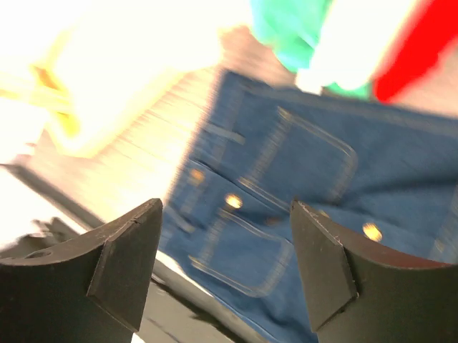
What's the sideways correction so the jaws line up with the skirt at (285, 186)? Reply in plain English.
The lateral offset of the skirt at (285, 186) from the gripper fingertips is 8.8 centimeters to the right.
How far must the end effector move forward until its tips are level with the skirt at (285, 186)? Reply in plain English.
Ignoring sideways offset, the skirt at (285, 186) is ahead of the fingertips along the gripper's axis by 17.6 centimeters.
